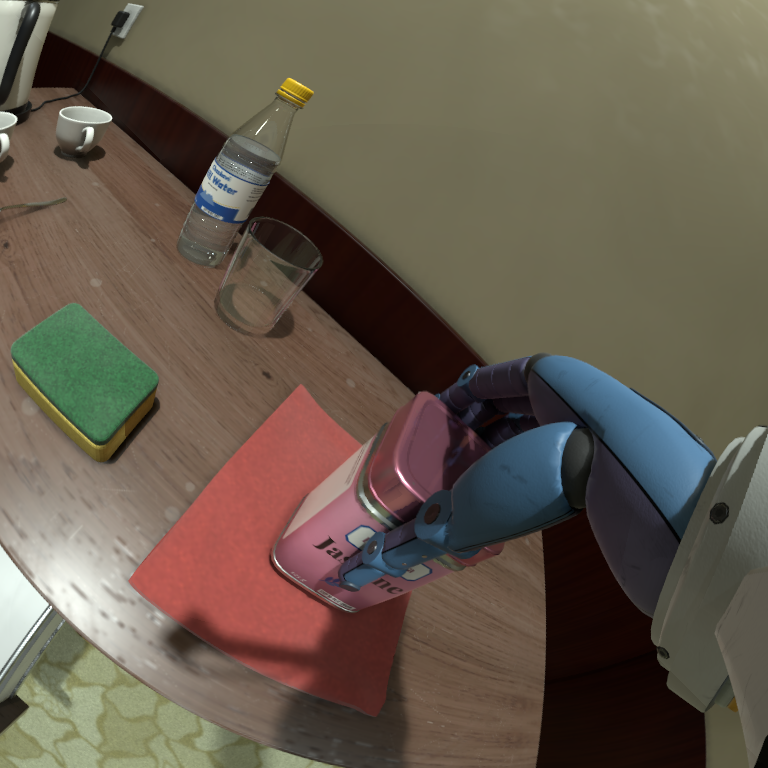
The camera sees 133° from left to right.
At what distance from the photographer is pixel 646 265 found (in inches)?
11.85

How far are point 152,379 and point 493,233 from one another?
1.200 ft

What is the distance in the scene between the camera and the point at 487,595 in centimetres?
29.6

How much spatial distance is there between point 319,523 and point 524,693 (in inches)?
13.05

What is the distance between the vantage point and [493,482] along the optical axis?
0.286 feet

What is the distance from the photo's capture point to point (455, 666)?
21.2cm

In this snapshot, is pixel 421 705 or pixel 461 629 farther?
pixel 461 629

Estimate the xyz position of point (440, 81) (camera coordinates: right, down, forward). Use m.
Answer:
(0.066, -0.351, 0.267)

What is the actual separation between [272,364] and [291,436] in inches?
3.18

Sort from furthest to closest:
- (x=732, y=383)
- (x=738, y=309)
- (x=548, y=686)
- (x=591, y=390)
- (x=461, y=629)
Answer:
(x=548, y=686) > (x=732, y=383) > (x=738, y=309) > (x=461, y=629) > (x=591, y=390)

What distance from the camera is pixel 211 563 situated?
158mm

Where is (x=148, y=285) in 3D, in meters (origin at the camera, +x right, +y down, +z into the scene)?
(-0.220, -0.092, 0.246)

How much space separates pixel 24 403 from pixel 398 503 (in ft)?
0.774

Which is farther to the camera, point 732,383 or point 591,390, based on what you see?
point 732,383

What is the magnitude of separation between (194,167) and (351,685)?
62.5 cm

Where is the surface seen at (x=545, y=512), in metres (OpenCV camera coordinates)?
(0.043, 0.034, 0.077)

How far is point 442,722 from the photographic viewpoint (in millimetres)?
164

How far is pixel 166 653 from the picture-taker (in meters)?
0.108

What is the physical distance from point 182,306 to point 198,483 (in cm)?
17.0

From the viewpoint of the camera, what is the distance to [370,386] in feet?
1.289

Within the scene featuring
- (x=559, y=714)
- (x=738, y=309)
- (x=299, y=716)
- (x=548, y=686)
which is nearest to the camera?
(x=299, y=716)

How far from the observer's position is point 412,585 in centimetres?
15.5

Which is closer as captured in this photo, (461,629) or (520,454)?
(520,454)
